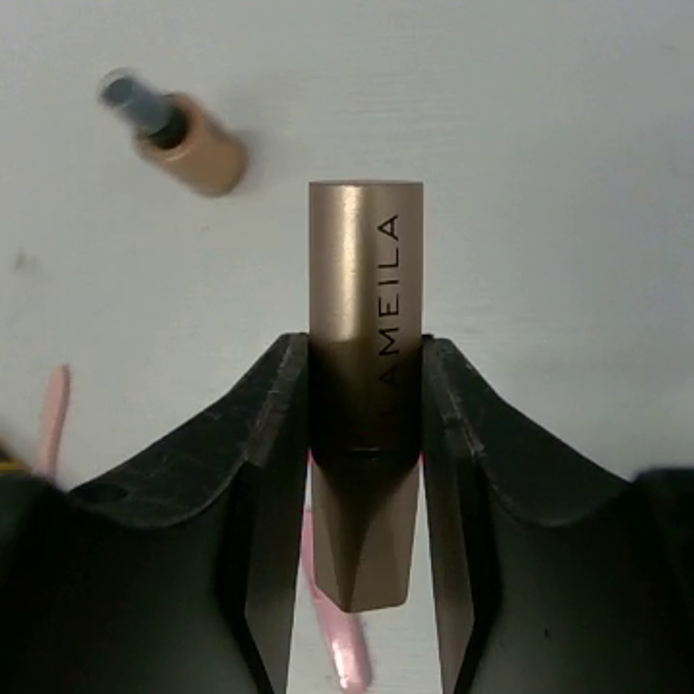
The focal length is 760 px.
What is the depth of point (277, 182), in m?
0.390
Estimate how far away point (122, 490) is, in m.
0.075
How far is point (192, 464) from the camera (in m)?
0.084
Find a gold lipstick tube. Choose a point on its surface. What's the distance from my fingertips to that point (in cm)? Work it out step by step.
Where the fingertips would meet: at (364, 353), depth ≈ 14.9 cm
Gold lipstick tube: at (364, 221), depth ≈ 13.0 cm
Forward = object depth - fingertip depth = 13.0 - 14.9 = -1.9 cm
Right of the fingertips ≈ 0.0 cm
Down from the fingertips ≈ -2.5 cm
Total distance = sqrt(forward^2 + right^2 + down^2) = sqrt((-1.9)^2 + 0.0^2 + (-2.5)^2) = 3.1 cm
